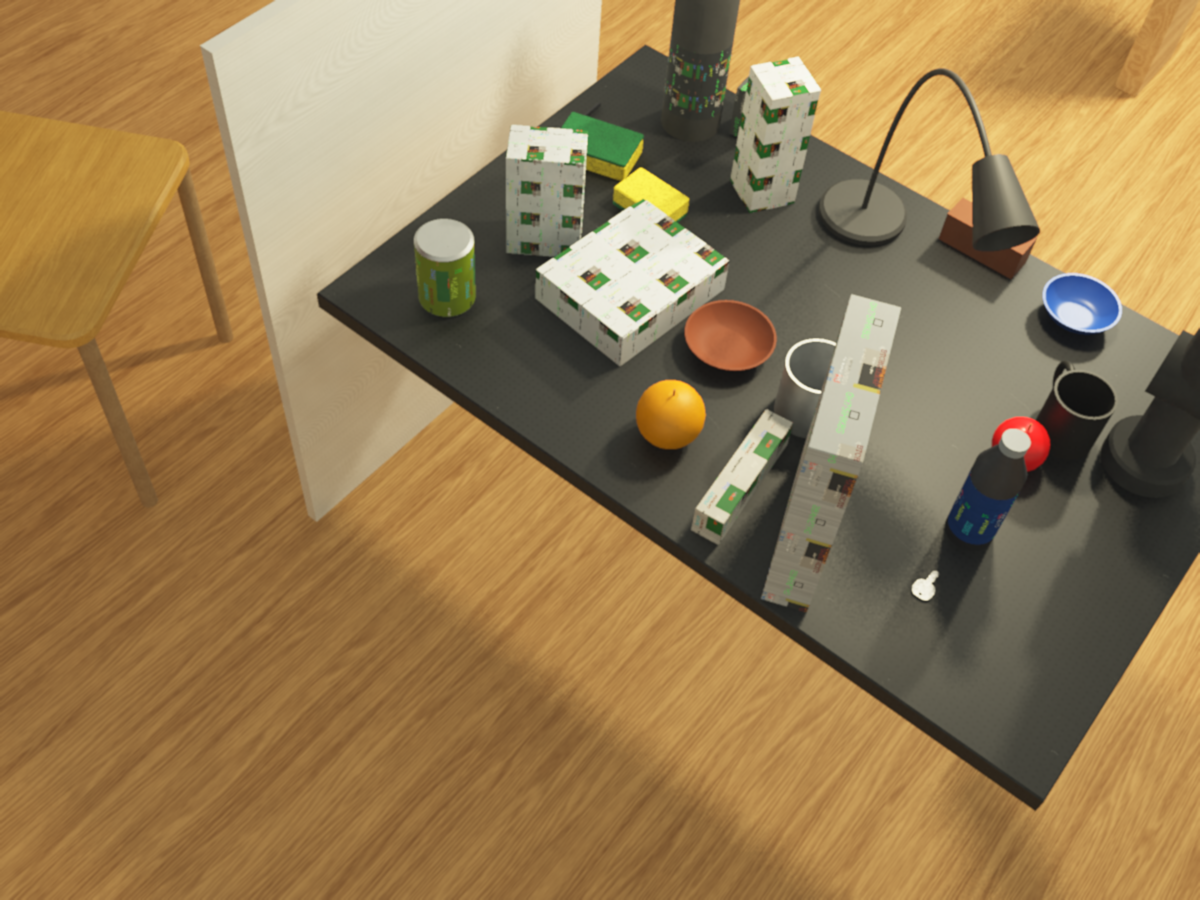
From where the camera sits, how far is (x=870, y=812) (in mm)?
2013

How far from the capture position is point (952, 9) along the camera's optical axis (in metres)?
3.225

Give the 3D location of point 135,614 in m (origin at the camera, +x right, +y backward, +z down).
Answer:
(-0.757, -2.142, 0.268)

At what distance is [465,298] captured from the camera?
1.686m

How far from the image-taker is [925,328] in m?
1.738

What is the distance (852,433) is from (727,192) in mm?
706

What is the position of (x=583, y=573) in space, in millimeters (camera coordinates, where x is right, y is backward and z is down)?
(-28, -2233, 210)

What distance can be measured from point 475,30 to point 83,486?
3.489 feet

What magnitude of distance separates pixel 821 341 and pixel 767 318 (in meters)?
0.122

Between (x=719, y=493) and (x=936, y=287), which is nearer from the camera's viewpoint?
(x=719, y=493)

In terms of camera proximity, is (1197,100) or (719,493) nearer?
(719,493)

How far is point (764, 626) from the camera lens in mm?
2192

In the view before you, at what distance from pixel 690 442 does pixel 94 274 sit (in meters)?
0.975

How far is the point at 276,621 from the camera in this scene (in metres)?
2.149

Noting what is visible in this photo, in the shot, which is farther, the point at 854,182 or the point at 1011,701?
the point at 854,182

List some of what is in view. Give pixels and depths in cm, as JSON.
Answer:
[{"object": "box", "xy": [774, 133], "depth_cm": 173.6}, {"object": "bowl", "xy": [730, 335], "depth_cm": 170.7}]

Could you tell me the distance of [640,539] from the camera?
7.477 feet

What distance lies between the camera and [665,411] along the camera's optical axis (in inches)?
60.73
